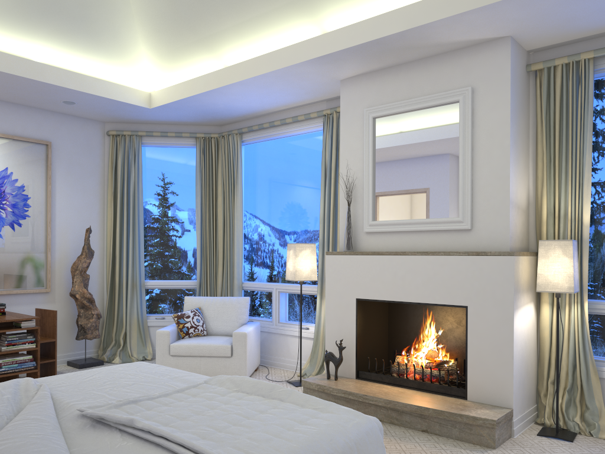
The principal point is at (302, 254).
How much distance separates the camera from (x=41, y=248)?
5048mm

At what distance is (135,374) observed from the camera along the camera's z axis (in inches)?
101

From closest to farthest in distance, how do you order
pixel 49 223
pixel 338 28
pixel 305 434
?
pixel 305 434 < pixel 338 28 < pixel 49 223

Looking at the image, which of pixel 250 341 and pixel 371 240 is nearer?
pixel 371 240

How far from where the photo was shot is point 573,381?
3.37m

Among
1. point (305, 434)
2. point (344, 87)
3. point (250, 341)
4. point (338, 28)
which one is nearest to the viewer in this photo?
point (305, 434)

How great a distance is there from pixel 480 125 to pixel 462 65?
438mm

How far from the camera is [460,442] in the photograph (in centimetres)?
310

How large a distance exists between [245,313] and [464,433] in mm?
2382

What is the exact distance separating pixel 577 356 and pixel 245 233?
3.35 meters

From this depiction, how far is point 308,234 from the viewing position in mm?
4988

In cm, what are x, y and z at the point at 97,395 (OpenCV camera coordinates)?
(-84, 57, 214)

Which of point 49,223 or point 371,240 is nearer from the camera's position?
point 371,240

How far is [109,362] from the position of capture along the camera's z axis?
5328 mm

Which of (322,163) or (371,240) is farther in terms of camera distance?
(322,163)

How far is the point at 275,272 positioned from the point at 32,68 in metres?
2.74

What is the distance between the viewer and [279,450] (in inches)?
61.0

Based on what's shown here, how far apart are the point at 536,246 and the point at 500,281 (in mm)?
539

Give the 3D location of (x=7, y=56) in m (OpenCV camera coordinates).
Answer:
(-2.28, -1.54, 4.05)

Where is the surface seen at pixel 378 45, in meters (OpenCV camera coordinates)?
(0.51, -1.39, 3.48)

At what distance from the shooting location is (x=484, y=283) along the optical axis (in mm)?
3315

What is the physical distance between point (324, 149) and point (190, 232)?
1904mm

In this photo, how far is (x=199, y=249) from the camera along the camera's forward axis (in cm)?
561
